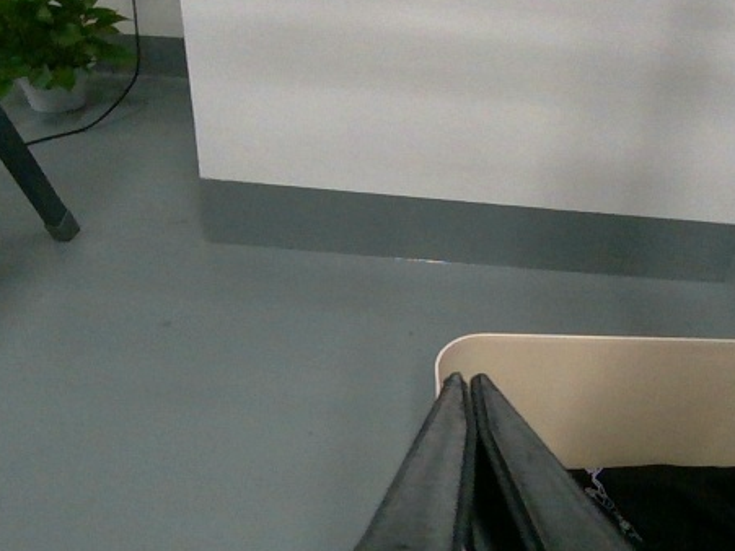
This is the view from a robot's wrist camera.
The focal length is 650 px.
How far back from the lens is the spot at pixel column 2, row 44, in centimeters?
145.2cm.

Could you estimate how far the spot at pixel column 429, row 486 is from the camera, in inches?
2.9in.

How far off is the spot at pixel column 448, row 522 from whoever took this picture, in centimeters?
6.8cm.

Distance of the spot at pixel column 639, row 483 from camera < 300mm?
No.

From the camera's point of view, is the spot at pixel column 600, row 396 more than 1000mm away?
No.

